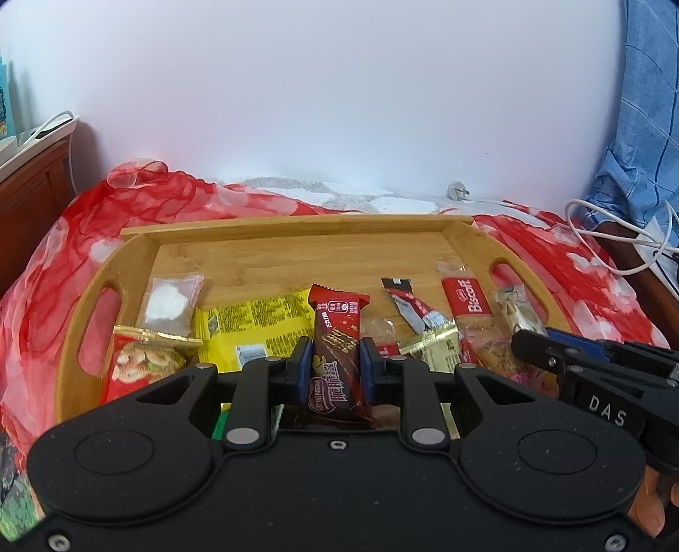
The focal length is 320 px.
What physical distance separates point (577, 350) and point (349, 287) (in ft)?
0.58

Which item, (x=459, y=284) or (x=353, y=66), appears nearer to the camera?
(x=459, y=284)

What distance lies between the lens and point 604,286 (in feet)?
1.08

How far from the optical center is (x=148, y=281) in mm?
237

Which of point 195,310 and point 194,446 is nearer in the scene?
point 194,446

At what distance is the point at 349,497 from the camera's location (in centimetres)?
4.4

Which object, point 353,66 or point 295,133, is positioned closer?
point 353,66

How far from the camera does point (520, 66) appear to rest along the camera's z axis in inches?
14.16

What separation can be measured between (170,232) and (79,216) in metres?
0.22

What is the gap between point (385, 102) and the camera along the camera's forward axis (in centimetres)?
41.3

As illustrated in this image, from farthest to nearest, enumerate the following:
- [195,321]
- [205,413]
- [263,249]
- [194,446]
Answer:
[263,249] → [195,321] → [205,413] → [194,446]

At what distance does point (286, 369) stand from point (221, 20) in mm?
454

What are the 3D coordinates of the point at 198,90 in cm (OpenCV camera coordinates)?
(-20.5, -26.1, 38.0)

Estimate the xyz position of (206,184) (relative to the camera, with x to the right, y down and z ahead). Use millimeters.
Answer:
(-168, -108, 374)

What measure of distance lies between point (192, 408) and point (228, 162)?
46.4 centimetres

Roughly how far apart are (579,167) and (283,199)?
566 mm

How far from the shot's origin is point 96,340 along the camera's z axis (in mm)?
171

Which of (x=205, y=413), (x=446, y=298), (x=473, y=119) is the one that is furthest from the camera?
(x=473, y=119)

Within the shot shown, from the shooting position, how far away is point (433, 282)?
0.27 metres

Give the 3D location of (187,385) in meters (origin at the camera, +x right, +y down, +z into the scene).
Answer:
(-0.044, 0.035, 0.082)

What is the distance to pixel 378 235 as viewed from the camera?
31.9 centimetres

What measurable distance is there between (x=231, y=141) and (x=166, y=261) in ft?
0.86

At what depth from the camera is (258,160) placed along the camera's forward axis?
46.4 centimetres
